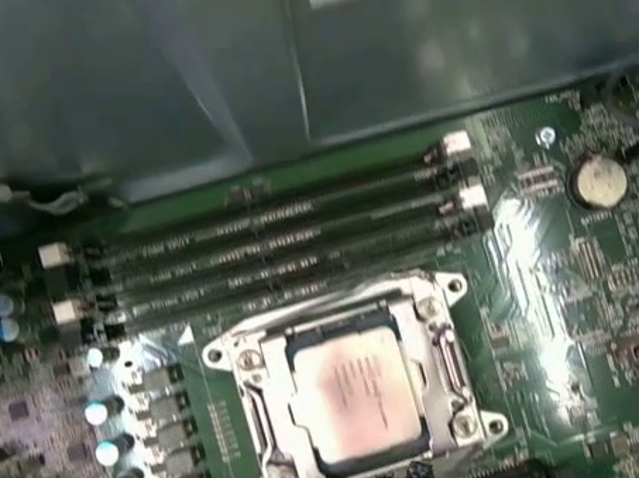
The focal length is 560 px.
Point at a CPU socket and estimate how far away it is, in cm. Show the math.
Position in the image: (353, 378)
Edge pixels: (248, 422), (463, 363)
Size in pixels = √((463 - 248)² + (422 - 363)²) = 223 px
True size ≈ 8.3 cm
Distance = focal length · true size / size in pixels = 560 · 8.3 / 223 = 20.8 cm
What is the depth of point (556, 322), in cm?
22.0
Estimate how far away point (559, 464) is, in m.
0.216
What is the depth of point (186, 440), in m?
0.205
